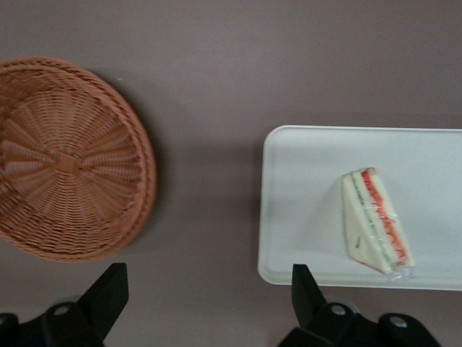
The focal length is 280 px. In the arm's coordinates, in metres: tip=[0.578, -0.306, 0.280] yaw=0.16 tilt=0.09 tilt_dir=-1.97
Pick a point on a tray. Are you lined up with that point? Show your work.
Tray: at (303, 188)
Spot straight below the gripper: (232, 168)
Gap right in the picture ≈ 0.110 m
Gap up in the picture ≈ -0.031 m
Picture right, in the arm's axes = (cos(yaw), sin(yaw)) = (cos(0.16), sin(0.16)) = (0.987, 0.159)
Picture up, in the arm's axes = (-sin(yaw), cos(yaw)) = (-0.159, 0.987)
Move = gap right × picture right + gap up × picture up = 0.110 × (0.987, 0.159) + (-0.031) × (-0.159, 0.987) = (0.113, -0.013) m
Target = tip + move = (0.578, -0.306) + (0.113, -0.013) = (0.691, -0.319) m
Length of the move = √(0.113² + (-0.013)²) = 0.114 m
Lined up (within 0.02 m)? 0.114 ≥ 0.02, so no
